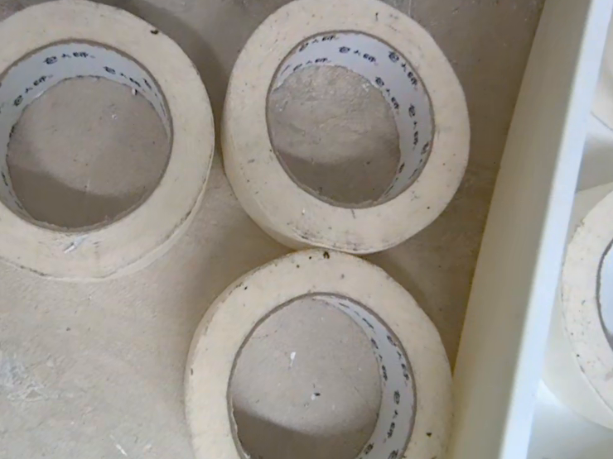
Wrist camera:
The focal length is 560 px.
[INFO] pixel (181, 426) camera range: 257 millimeters.
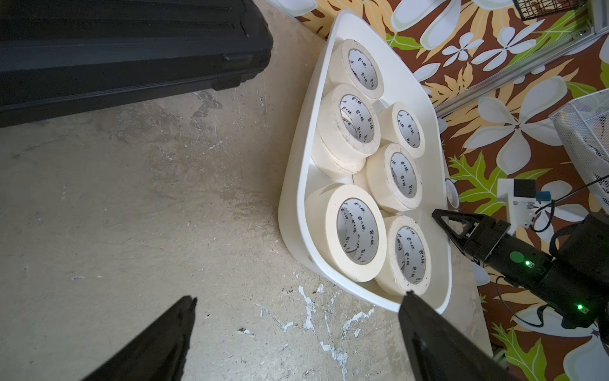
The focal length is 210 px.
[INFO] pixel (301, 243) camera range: 215 millimeters.
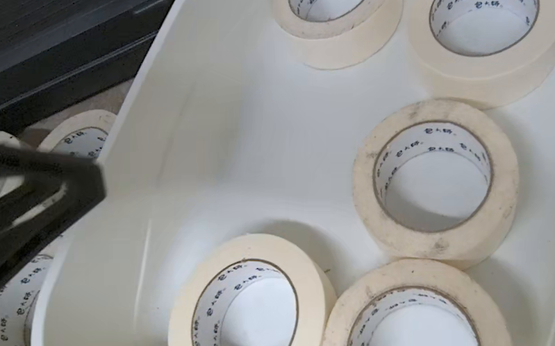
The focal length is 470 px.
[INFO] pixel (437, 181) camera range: 344 millimeters.
